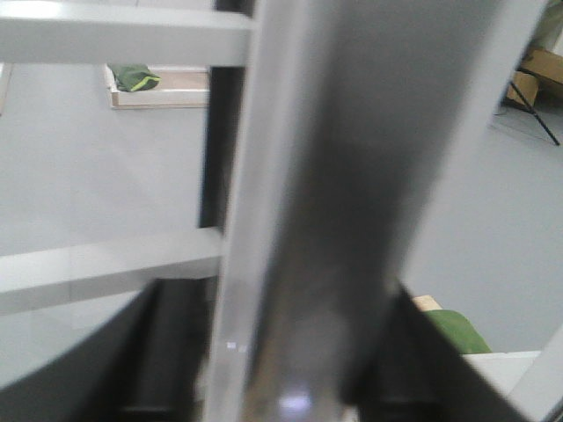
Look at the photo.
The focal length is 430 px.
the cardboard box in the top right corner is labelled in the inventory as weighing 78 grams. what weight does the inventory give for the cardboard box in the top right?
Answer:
the inventory lists it at 78 grams.
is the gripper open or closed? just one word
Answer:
open
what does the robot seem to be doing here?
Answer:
reaching for a pale upright bar
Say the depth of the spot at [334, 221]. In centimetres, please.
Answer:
7.7
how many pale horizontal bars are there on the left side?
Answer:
there are two pale horizontal bars on the left.
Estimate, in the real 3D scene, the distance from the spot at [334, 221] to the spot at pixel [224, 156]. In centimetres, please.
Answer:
9.7
